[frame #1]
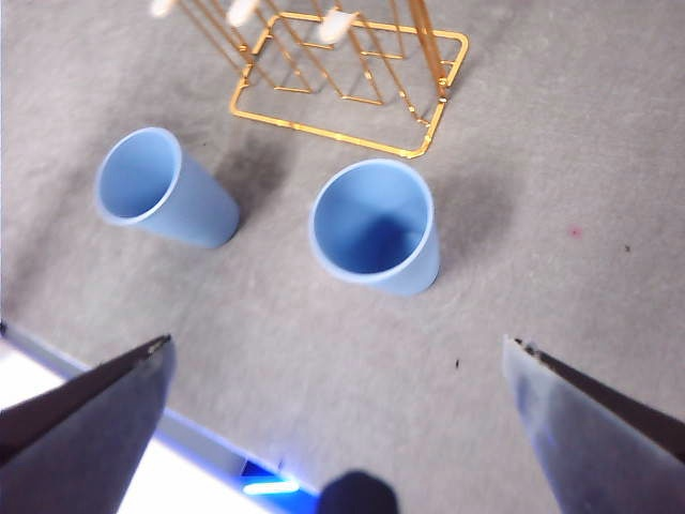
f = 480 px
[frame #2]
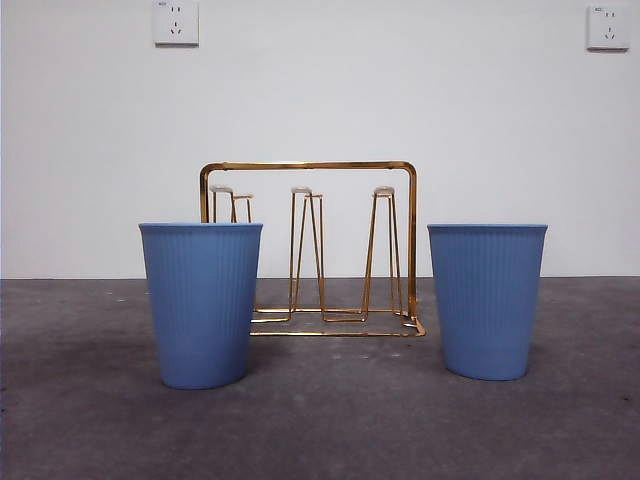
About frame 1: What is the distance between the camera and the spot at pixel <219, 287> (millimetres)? ~458 millimetres
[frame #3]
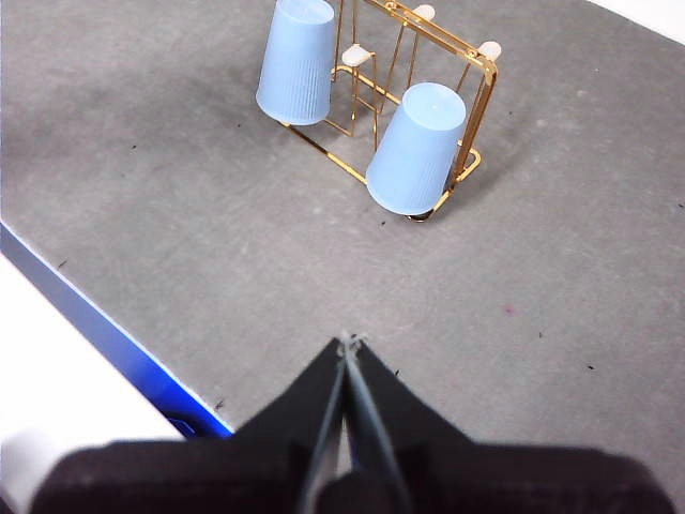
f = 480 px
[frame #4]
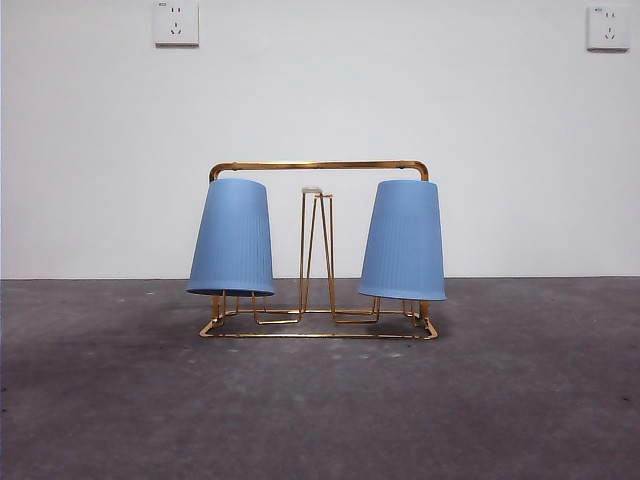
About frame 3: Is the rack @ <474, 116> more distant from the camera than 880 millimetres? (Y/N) N
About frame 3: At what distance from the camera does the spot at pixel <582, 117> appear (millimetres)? ~611 millimetres
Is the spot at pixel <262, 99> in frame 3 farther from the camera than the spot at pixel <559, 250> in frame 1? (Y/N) Y
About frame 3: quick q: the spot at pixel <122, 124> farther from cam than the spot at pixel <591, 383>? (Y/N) Y
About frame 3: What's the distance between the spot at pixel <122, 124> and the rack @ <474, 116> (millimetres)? ~397 millimetres
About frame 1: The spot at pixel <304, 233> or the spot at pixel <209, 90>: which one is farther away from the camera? the spot at pixel <209, 90>
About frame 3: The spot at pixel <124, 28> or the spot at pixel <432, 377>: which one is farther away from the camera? the spot at pixel <124, 28>
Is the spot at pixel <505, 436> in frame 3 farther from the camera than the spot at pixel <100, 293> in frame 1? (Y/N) N
